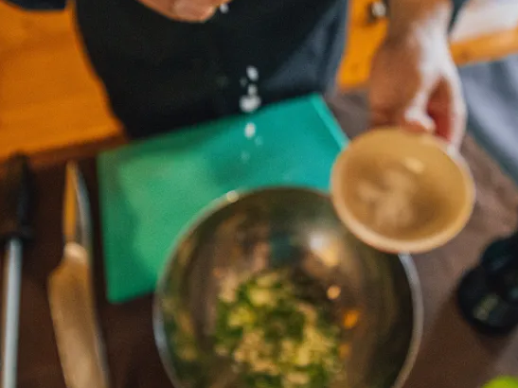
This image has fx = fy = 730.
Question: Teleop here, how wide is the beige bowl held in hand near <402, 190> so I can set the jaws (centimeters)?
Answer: 13.0 cm.

